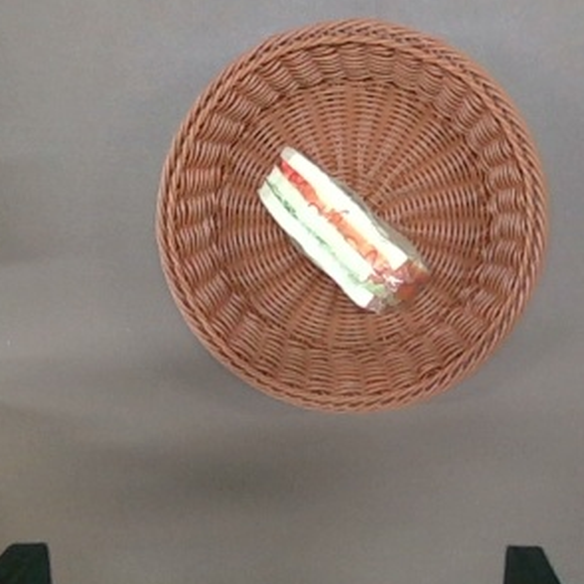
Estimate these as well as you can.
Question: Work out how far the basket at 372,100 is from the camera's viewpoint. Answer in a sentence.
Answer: The distance between the lens and the basket at 372,100 is 0.605 m.

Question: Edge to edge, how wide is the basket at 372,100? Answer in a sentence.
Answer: The breadth of the basket at 372,100 is about 0.295 m.

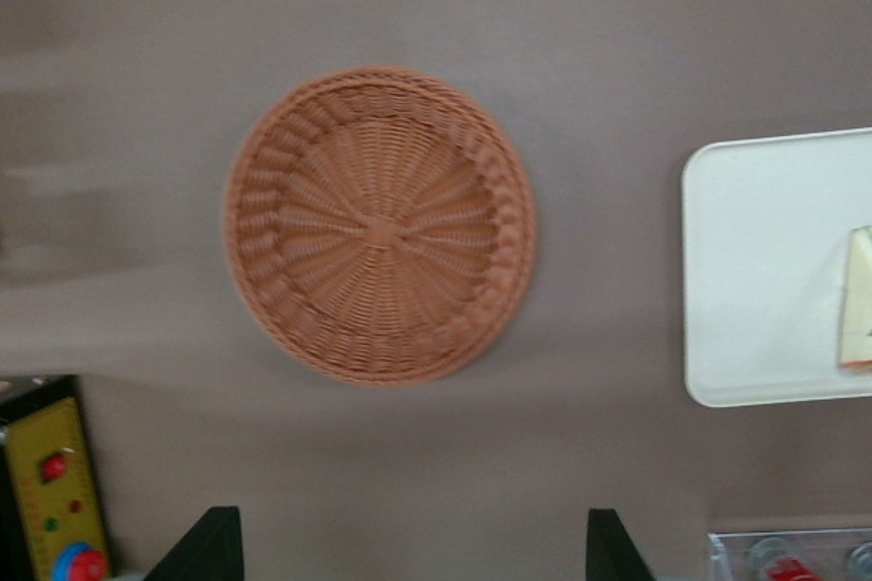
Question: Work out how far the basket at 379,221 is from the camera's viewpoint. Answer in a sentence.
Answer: The distance between the lens and the basket at 379,221 is 0.585 m.

